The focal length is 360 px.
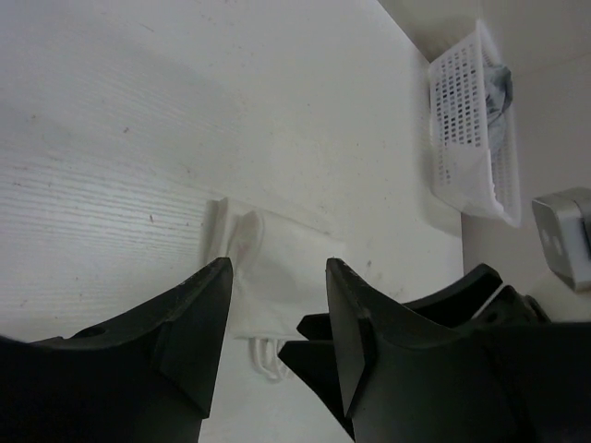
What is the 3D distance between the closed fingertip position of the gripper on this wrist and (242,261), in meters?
0.153

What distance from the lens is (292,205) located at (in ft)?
1.231

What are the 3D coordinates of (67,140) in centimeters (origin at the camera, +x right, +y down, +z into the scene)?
(-14.0, -5.4, 22.6)

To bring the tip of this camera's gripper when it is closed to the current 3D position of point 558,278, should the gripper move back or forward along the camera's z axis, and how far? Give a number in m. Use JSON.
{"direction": "forward", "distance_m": 0.026}

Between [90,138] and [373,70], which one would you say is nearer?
[90,138]

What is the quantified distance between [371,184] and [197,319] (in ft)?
1.421

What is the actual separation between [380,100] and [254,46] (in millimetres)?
256

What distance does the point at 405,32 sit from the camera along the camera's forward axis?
0.678 metres

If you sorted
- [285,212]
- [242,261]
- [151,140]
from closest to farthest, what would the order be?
1. [151,140]
2. [242,261]
3. [285,212]

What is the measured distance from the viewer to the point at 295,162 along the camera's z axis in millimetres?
385

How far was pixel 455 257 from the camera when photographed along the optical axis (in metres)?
0.718

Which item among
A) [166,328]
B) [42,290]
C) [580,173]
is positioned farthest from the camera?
[580,173]

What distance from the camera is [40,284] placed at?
0.208m

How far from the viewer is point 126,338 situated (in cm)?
6.9

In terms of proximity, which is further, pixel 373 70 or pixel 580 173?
pixel 580 173

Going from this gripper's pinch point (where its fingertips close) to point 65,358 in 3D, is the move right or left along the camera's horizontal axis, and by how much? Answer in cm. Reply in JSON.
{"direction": "left", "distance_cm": 2.3}

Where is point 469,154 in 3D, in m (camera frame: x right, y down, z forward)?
(0.304, -0.121, 0.601)

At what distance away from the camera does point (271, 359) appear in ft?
1.095

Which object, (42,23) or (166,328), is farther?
(42,23)

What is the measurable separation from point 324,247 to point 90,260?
0.755ft

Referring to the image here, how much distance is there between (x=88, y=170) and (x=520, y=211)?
31.32 inches

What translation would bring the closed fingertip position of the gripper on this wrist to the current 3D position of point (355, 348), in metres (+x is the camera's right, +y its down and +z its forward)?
(0.021, 0.013, -0.063)

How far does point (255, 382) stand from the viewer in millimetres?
318

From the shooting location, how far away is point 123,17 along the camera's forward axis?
0.260m

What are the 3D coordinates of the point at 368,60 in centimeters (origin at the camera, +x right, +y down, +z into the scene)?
(11.9, -24.7, 53.1)

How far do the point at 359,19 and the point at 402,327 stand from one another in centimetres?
55.6

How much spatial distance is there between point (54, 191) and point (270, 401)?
9.74 inches
